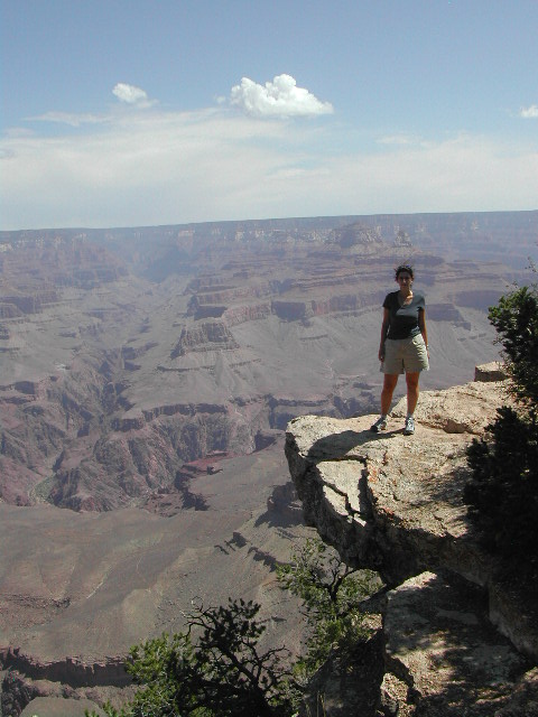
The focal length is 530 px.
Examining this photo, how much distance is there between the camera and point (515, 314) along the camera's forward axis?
664 cm

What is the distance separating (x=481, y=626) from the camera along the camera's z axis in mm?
5062

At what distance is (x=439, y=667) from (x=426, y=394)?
6642 mm

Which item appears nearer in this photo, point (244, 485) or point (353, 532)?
point (353, 532)

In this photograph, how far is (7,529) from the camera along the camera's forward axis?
54.1m

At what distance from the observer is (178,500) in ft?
230

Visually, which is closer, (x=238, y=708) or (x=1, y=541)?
(x=238, y=708)

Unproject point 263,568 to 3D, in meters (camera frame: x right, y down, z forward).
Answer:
(-0.37, 15.40, 38.88)

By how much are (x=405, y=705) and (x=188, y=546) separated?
46.4m

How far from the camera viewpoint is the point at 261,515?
162ft

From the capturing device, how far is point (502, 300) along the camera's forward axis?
689cm

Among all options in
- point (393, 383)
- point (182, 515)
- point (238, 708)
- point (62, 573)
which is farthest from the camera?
point (182, 515)

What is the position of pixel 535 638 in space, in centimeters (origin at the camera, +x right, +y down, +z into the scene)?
(223, 234, 444)

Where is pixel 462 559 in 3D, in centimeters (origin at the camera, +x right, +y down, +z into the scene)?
(210, 219, 578)

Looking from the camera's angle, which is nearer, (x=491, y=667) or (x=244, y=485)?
(x=491, y=667)

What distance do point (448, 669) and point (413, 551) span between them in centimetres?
185

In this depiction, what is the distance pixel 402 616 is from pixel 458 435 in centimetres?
385

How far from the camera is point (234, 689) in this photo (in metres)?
7.55

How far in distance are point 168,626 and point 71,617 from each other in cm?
892

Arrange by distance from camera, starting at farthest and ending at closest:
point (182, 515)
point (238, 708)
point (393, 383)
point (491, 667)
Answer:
point (182, 515) → point (393, 383) → point (238, 708) → point (491, 667)

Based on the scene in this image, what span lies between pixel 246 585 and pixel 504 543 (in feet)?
117

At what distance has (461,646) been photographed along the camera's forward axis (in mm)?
4891

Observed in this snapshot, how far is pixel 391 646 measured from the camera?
5109mm
